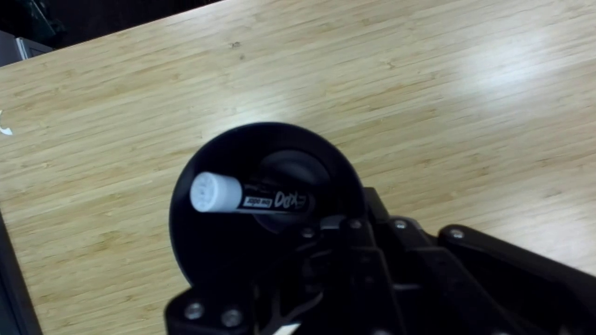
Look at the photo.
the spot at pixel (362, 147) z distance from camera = 0.348 meters
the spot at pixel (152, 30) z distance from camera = 0.339 meters
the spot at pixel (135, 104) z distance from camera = 0.347 meters
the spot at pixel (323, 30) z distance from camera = 0.337 meters
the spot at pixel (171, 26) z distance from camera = 0.338 meters
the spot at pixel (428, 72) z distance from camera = 0.340 meters
